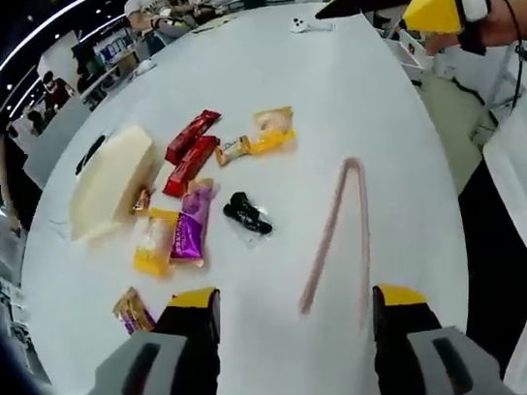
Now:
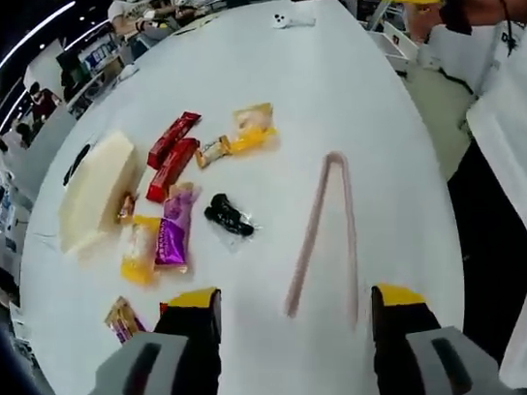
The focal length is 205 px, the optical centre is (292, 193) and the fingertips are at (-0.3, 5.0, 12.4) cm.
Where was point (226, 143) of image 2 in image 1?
[246, 143]
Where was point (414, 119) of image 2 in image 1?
[428, 129]
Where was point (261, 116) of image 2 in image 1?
[281, 119]
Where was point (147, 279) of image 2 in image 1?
[162, 271]
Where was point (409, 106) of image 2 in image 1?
[423, 117]
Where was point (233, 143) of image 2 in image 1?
[254, 144]
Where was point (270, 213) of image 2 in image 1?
[288, 213]
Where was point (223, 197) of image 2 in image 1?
[242, 196]
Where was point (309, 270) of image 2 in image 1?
[324, 270]
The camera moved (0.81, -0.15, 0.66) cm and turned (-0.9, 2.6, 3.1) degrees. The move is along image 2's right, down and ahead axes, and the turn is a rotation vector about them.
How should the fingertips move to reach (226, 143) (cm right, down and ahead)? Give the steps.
Match in image 1: (246, 143)
Lens distortion: small
With the camera's turn undone = (246, 143) rotated by (0.9, -2.6, -3.1) degrees = (233, 142)
Disparity in x = 233 - 226 = 7 px, too small to triangulate
Depth by eye ≈ 21.2 cm
Right of the camera ≈ -7.3 cm
Down from the camera ≈ -5.4 cm
From the fingertips = (right, down, depth) - fingertips = (-7.3, -5.4, 21.2) - (-0.3, 5.0, 12.4) = (-7.0, -10.4, 8.8) cm
Is that point where the fingertips would close? no
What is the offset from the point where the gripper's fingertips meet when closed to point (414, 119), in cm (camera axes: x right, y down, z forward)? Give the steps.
Match in image 1: (428, 129)
Lens distortion: too large to triangulate
Depth by eye ≈ 21.7 cm
Right of the camera ≈ 15.6 cm
Down from the camera ≈ -9.5 cm
From the fingertips = (right, down, depth) - fingertips = (15.6, -9.5, 21.7) - (-0.3, 5.0, 12.4) = (15.9, -14.5, 9.3) cm
Is that point where the fingertips would close? no
